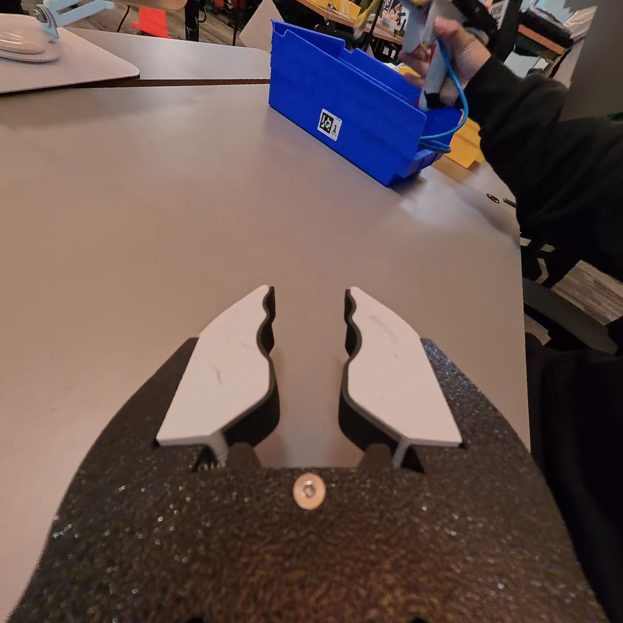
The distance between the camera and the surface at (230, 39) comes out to 336.1 centimetres.
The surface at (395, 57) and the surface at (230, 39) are 239.9 centimetres apart.
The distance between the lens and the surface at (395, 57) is 392.5 centimetres.
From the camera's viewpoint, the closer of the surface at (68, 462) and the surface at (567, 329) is the surface at (68, 462).
